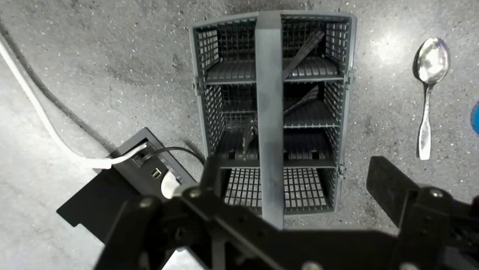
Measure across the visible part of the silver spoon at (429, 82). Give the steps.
Real span ≈ 15.2 cm
Endpoints: (418, 148), (437, 37)
Span in the image = sqrt((437 - 418)^2 + (148 - 37)^2) = 113 px
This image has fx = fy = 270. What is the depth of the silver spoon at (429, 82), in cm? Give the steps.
Depth = focal length * real span / span in the image = 270 * 15.2 / 113 = 36.3 cm
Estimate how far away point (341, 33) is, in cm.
26.7
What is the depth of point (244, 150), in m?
0.337
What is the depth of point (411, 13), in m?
0.337
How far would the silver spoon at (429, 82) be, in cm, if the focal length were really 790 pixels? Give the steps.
Depth = focal length * real span / span in the image = 790 * 15.2 / 113 = 106.3 cm
